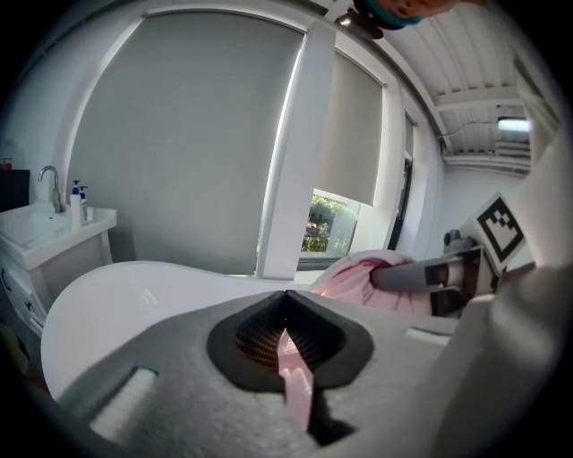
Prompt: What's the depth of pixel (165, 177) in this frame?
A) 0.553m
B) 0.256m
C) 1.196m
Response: A

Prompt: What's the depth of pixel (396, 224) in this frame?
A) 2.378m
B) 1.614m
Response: B

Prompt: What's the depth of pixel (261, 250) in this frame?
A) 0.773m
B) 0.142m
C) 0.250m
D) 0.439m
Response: A

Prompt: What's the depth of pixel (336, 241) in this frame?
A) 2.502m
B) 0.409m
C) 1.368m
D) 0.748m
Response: C

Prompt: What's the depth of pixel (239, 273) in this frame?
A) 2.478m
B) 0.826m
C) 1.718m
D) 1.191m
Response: B

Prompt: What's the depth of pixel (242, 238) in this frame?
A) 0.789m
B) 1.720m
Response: A

